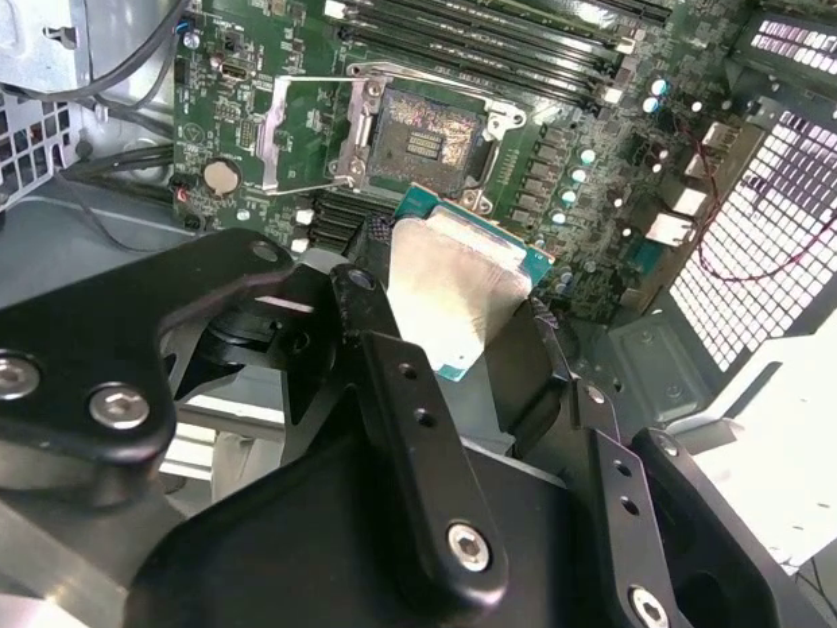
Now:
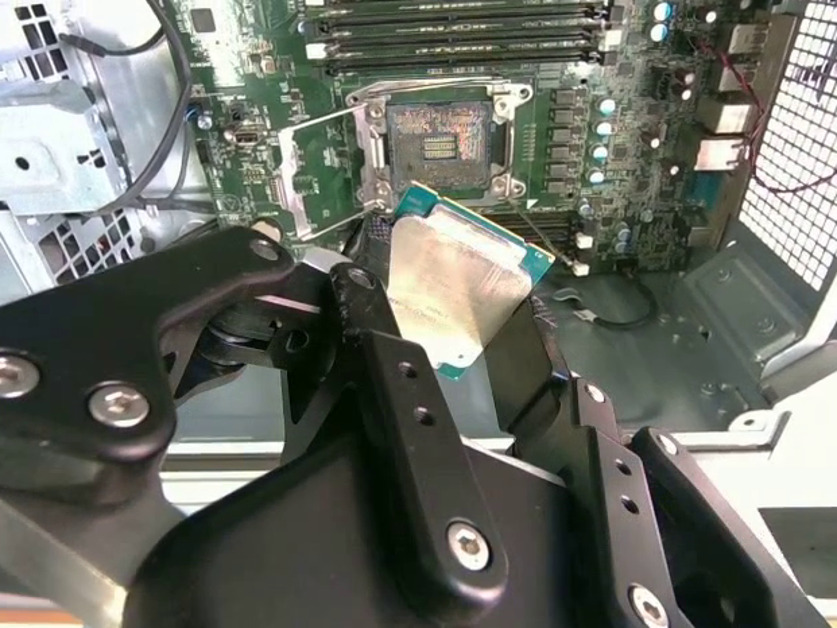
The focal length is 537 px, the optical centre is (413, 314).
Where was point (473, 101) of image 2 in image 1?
[469, 111]
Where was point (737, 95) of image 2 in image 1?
[697, 182]
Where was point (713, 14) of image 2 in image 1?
[699, 104]
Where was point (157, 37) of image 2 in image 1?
out of view
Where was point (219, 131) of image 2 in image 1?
[204, 55]
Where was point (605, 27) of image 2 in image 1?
[608, 84]
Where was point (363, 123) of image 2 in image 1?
[358, 97]
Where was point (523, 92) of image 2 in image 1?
[517, 118]
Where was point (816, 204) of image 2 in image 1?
[741, 296]
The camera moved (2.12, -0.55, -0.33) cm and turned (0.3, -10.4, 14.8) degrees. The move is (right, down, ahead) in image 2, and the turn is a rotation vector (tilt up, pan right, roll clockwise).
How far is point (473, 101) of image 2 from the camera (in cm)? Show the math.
Same point in image 1: (469, 111)
Lens distortion: small
Corrected for the turn = (469, 111) rotated by (-0.3, 10.4, -14.8) degrees = (513, 88)
Disparity in x = 513 − 473 = 40 px
Pixels from centre = 513 − 413 = 100 px
Depth = (focal length × move right − pixels from centre × move ahead) ÷ disparity = (537 × 2.12 − 100 × (-0.33)) ÷ 40 = (1138.44 − (-33)) ÷ 40 = 1171.44 ÷ 40 = 29.3 cm
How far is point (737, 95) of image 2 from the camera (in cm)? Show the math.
Same point in image 1: (697, 182)
Lens distortion: small
Corrected for the turn = (697, 182) rotated by (-0.3, 10.4, -14.8) degrees = (784, 80)
Disparity in x = 784 − 737 = 47 px
Pixels from centre = 784 − 413 = 371 px
Depth = (focal length × move right − pixels from centre × move ahead) ÷ disparity = (537 × 2.12 − 371 × (-0.33)) ÷ 47 = (1138.44 − (-122.43)) ÷ 47 = 1260.87 ÷ 47 = 26.8 cm
